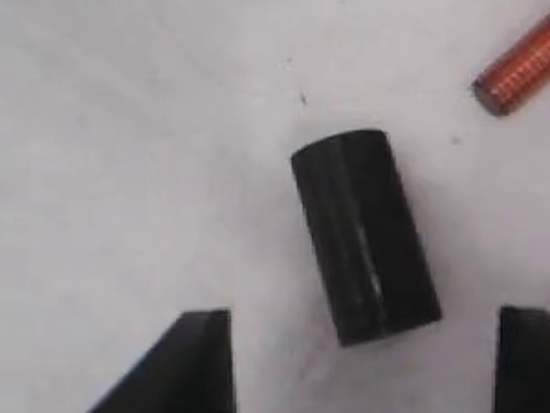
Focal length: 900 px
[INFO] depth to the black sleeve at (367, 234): 0.156 m.
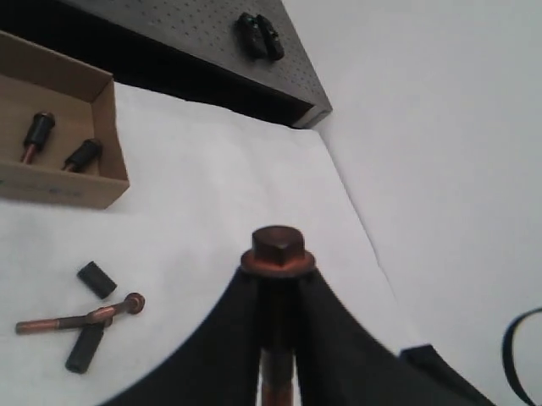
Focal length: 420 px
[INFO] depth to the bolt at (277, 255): 0.106 m.
